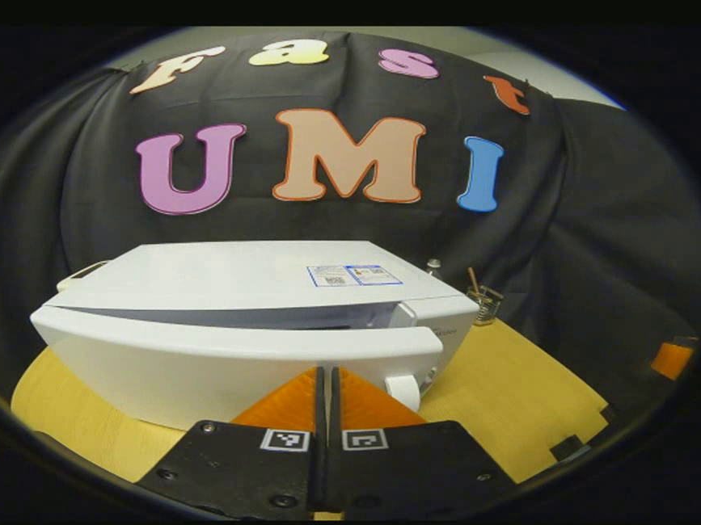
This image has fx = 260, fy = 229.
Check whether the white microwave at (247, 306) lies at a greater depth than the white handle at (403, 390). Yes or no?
Yes.
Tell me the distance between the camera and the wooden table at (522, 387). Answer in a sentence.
The wooden table at (522, 387) is at a depth of 34.7 cm.
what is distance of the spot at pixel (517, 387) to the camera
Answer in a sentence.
From the lens, the spot at pixel (517, 387) is about 35.0 cm away.
